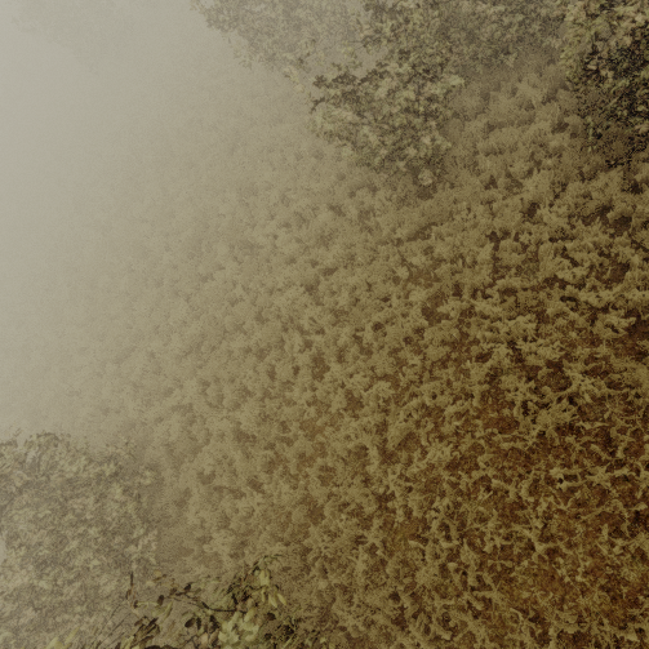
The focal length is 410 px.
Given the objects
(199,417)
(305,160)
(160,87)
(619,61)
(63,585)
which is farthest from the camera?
(160,87)

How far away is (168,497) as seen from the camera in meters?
10.2

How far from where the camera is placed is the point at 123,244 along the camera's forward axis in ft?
56.2

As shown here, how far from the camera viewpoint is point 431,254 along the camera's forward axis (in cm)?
988

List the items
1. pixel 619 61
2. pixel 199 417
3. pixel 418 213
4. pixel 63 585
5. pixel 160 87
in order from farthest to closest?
pixel 160 87
pixel 199 417
pixel 418 213
pixel 63 585
pixel 619 61

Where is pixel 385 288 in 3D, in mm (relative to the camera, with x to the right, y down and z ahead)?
(1464, -828, 9744)

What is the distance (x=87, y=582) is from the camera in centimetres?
841

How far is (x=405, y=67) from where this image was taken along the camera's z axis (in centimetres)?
781

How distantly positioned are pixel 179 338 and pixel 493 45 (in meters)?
10.9

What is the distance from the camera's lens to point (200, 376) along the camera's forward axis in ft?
37.7

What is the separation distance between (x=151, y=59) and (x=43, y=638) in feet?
89.2

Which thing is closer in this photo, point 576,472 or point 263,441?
point 576,472

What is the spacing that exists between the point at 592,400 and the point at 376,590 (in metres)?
5.01

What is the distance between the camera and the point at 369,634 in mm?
6994

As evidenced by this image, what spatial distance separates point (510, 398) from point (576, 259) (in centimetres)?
302

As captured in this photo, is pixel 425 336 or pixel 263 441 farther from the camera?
pixel 263 441

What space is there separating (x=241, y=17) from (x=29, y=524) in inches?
557

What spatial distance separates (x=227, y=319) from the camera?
1212 cm

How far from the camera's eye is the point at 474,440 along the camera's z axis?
288 inches

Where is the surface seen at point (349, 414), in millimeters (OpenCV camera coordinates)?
(567, 2019, 9010)

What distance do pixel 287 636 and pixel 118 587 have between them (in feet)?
17.6

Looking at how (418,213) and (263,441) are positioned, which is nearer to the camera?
(263,441)
